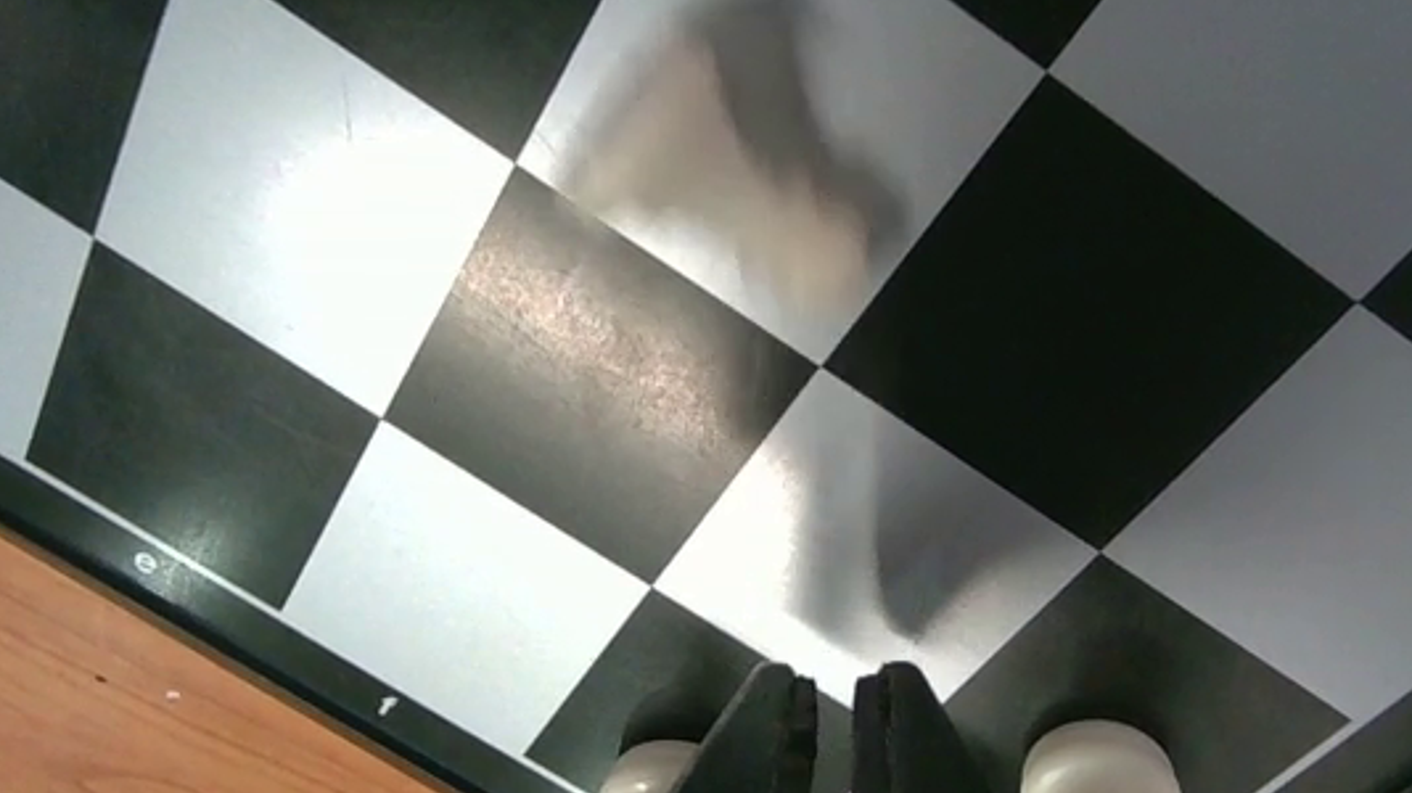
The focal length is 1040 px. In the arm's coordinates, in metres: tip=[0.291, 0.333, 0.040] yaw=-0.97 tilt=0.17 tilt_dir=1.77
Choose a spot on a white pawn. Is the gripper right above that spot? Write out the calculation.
White pawn: pixel (1098, 791)
Where the gripper would land: (860, 635)
Gap right in the image ≈ 0.024 m
Gap up in the image ≈ -0.011 m
Image right, in the arm's axes = (cos(yaw), sin(yaw)) = (cos(-0.97), sin(-0.97)) = (0.565, -0.825)
Image up, in the arm's axes = (-sin(yaw), cos(yaw)) = (0.825, 0.565)
Move = gap right × image right + gap up × image up = 0.024 × (0.565, -0.825) + (-0.011) × (0.825, 0.565) = (0.004, -0.026) m
Target = tip + move = (0.291, 0.333) + (0.004, -0.026) = (0.295, 0.307) m
Distance to move = √(0.004² + (-0.026)²) = 0.026 m
Lined up (within 0.02 m)? 0.026 ≥ 0.02, so no
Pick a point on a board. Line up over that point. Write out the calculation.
Board: pixel (1228, 418)
Where the gripper would land: (860, 635)
Gap right in the image ≈ 0.032 m
Gap up in the image ≈ 0.027 m
Image right, in the arm's axes = (cos(yaw), sin(yaw)) = (cos(-0.97), sin(-0.97)) = (0.565, -0.825)
Image up, in the arm's axes = (-sin(yaw), cos(yaw)) = (0.825, 0.565)
Move = gap right × image right + gap up × image up = 0.032 × (0.565, -0.825) + 0.027 × (0.825, 0.565) = (0.040, -0.011) m
Target = tip + move = (0.291, 0.333) + (0.040, -0.011) = (0.331, 0.322) m
Distance to move = √(0.040² + (-0.011)²) = 0.041 m
Lined up already (within 0.02 m)? 0.041 ≥ 0.02, so no
